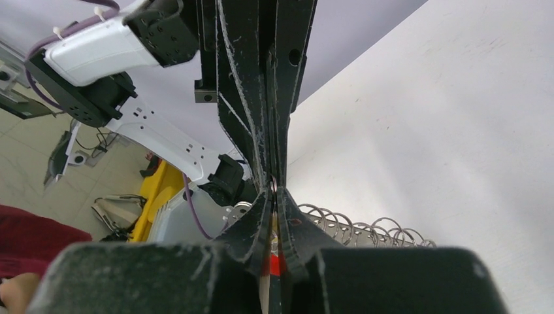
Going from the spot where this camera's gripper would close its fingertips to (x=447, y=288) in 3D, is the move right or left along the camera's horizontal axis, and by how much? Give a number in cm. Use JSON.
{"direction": "right", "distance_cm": 2.0}

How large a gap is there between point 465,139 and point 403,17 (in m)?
0.442

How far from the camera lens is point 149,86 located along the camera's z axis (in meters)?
0.764

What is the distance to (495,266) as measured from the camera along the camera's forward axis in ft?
0.929

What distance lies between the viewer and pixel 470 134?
1.260 feet

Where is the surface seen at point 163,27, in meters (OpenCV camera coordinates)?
(-0.110, -0.128, 0.271)

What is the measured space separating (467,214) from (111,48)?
1.497 feet

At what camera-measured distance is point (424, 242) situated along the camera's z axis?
34.5 cm

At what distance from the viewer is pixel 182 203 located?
0.980 meters

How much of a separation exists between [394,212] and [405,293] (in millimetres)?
403

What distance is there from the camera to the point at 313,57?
74.5cm

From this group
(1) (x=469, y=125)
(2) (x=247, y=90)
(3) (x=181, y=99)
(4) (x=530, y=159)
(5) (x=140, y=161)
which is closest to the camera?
(2) (x=247, y=90)

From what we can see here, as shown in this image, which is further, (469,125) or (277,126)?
(469,125)

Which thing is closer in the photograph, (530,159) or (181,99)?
(530,159)

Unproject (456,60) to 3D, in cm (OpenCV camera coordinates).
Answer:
(30.8, -17.0, 48.0)

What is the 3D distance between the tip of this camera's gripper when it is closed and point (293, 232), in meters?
0.064

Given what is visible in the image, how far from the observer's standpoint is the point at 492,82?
406 mm

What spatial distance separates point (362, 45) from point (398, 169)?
1.405 ft

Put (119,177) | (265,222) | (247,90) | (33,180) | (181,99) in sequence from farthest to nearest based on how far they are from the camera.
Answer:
(119,177) > (33,180) > (181,99) > (247,90) > (265,222)

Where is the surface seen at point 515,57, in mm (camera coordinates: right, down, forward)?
(345, -149, 406)

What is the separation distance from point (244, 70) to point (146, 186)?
3.242 m

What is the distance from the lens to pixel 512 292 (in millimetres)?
265

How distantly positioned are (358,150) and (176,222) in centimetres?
66.3

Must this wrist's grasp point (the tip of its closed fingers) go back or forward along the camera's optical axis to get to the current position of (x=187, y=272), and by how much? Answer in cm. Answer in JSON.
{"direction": "back", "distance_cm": 11.8}

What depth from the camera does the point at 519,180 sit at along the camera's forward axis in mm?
312

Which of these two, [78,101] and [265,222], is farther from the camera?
[78,101]

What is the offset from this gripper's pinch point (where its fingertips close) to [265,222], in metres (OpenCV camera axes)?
(-0.003, 0.004, -0.053)
